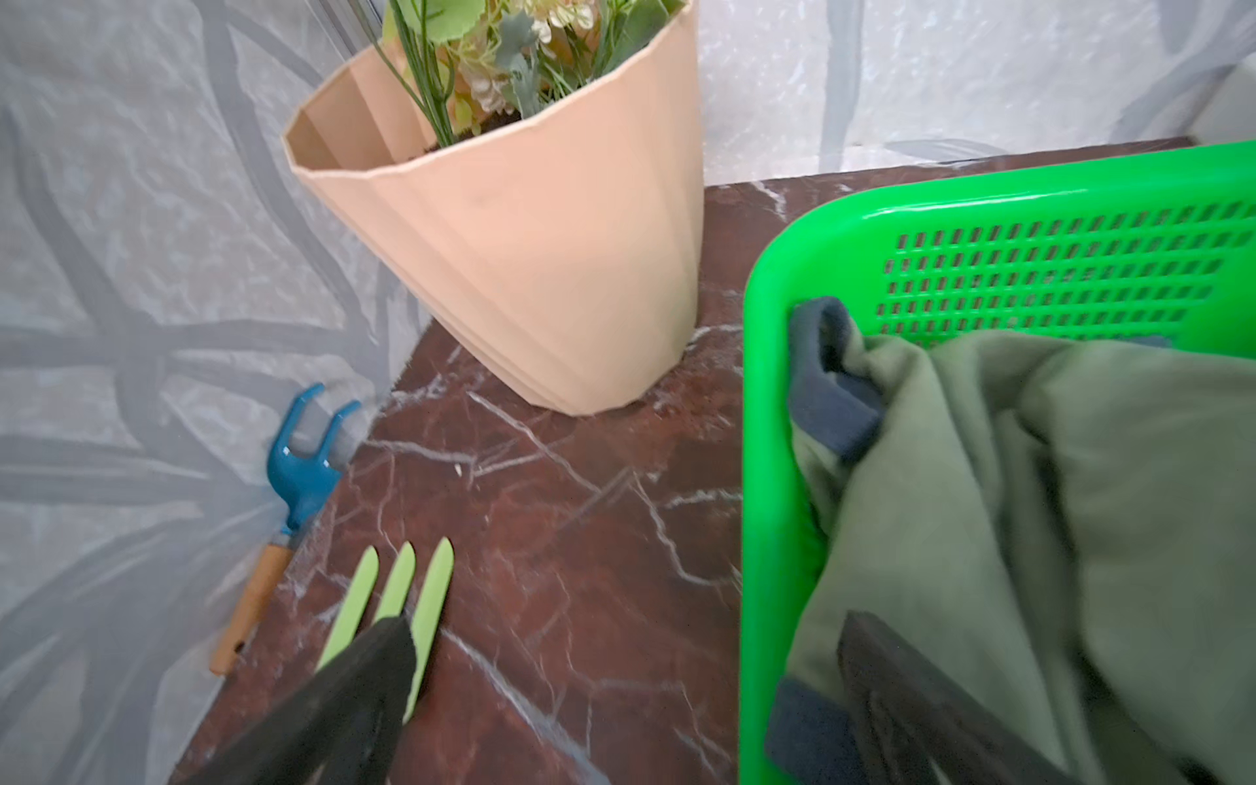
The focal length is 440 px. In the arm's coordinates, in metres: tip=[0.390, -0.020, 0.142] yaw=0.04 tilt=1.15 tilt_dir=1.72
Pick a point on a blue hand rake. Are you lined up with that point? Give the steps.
Blue hand rake: pixel (303, 469)
Spot straight below the gripper: (697, 701)
Gap right in the picture ~ -0.299 m
Gap up in the picture ~ 0.152 m
Picture right, in the arm's axes = (cos(yaw), sin(yaw)) = (cos(0.04), sin(0.04)) = (0.999, 0.040)
Picture up, in the arm's axes = (-sin(yaw), cos(yaw)) = (-0.040, 0.999)
Move = gap right * picture right + gap up * picture up = -0.299 * (0.999, 0.040) + 0.152 * (-0.040, 0.999) = (-0.305, 0.140) m
New position = tip + move = (0.390, -0.020) + (-0.305, 0.140) = (0.085, 0.120) m
Length of the move = sqrt((-0.305)**2 + 0.140**2) = 0.336 m
Lined up (within 0.02 m)? 0.336 >= 0.02, so no
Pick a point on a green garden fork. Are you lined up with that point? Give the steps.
Green garden fork: pixel (434, 602)
Spot straight below the gripper: (697, 701)
Gap right in the picture ~ -0.143 m
Gap up in the picture ~ 0.047 m
Picture right, in the arm's axes = (cos(yaw), sin(yaw)) = (cos(0.04), sin(0.04)) = (0.999, 0.040)
Picture up, in the arm's axes = (-sin(yaw), cos(yaw)) = (-0.040, 0.999)
Move = gap right * picture right + gap up * picture up = -0.143 * (0.999, 0.040) + 0.047 * (-0.040, 0.999) = (-0.145, 0.041) m
New position = tip + move = (0.390, -0.020) + (-0.145, 0.041) = (0.245, 0.021) m
Length of the move = sqrt((-0.145)**2 + 0.041**2) = 0.151 m
Lined up (within 0.02 m)? 0.151 >= 0.02, so no
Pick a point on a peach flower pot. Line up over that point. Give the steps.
Peach flower pot: pixel (543, 272)
Spot straight below the gripper: (697, 701)
Gap right in the picture ~ -0.035 m
Gap up in the picture ~ 0.130 m
Picture right, in the arm's axes = (cos(yaw), sin(yaw)) = (cos(0.04), sin(0.04)) = (0.999, 0.040)
Picture up, in the arm's axes = (-sin(yaw), cos(yaw)) = (-0.040, 0.999)
Move = gap right * picture right + gap up * picture up = -0.035 * (0.999, 0.040) + 0.130 * (-0.040, 0.999) = (-0.040, 0.128) m
New position = tip + move = (0.390, -0.020) + (-0.040, 0.128) = (0.350, 0.108) m
Length of the move = sqrt((-0.040)**2 + 0.128**2) = 0.134 m
Lined up to begin with (within 0.02 m)? 0.134 >= 0.02, so no
